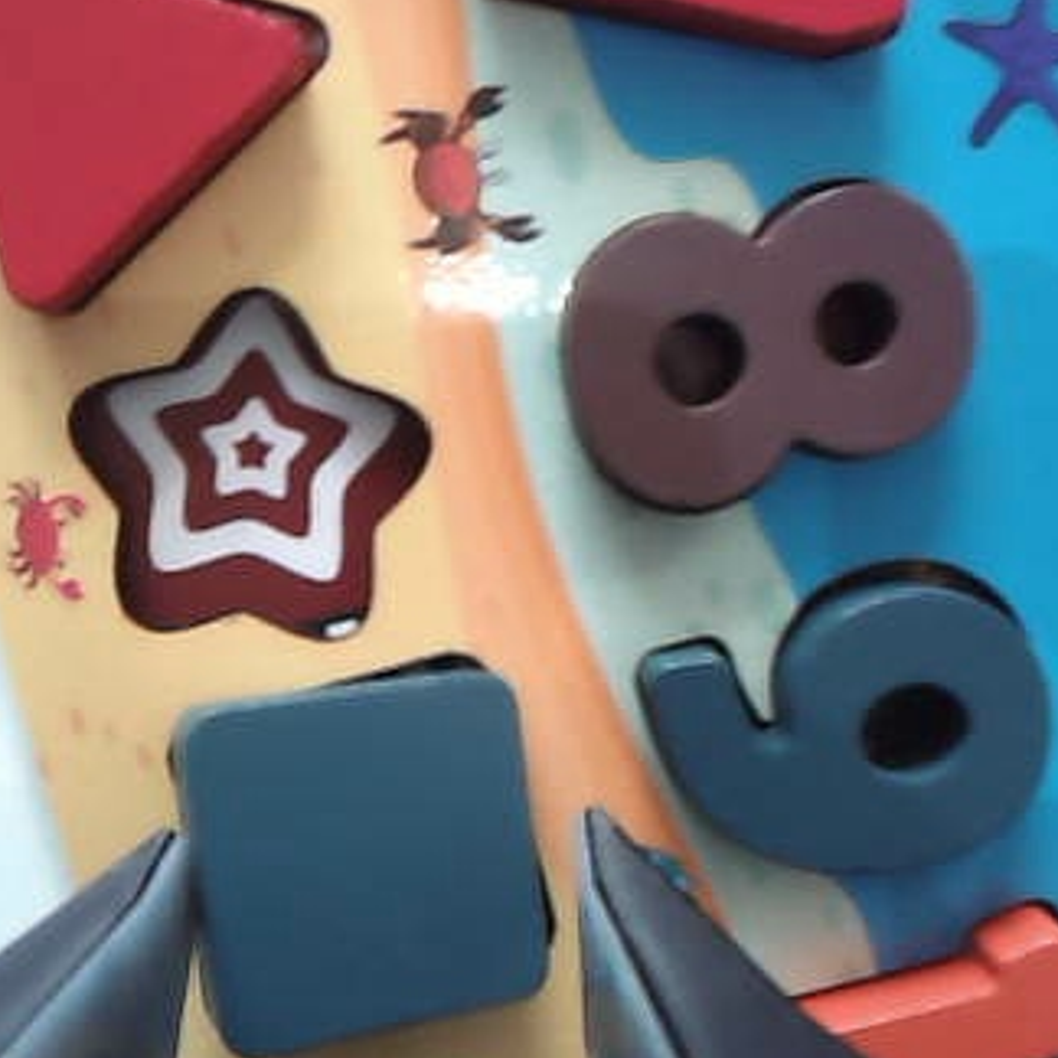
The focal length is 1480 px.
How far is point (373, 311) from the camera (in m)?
0.147
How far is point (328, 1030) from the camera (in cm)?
12.8
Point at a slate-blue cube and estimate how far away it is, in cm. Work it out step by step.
Pixel: (360, 808)
Endpoints: (334, 686), (388, 1024)
Size in the image = sqrt((388 - 334)^2 + (1024 - 686)^2) = 342 px
True size ≈ 3.0 cm
Depth = focal length * true size / size in the image = 1480 * 3.0 / 342 = 13.0 cm
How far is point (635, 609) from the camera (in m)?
0.152
